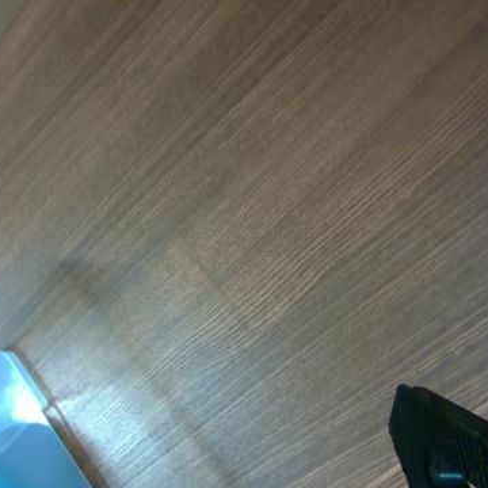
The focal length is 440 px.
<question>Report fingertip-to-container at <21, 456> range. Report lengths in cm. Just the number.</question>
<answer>31.2</answer>
